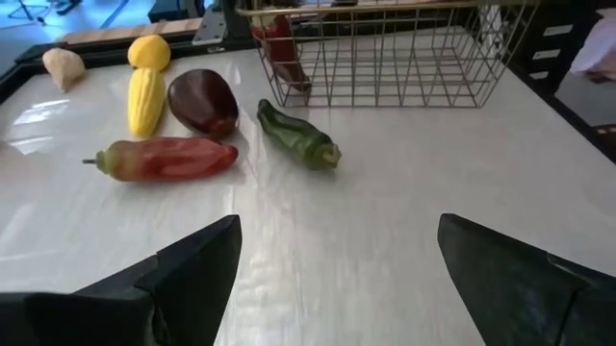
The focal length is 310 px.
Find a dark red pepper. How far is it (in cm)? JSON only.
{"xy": [270, 27], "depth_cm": 30.9}
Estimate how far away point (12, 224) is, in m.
0.289
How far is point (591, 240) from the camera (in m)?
0.233
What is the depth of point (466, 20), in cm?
48.6
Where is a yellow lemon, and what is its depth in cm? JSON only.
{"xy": [148, 51], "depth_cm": 45.0}
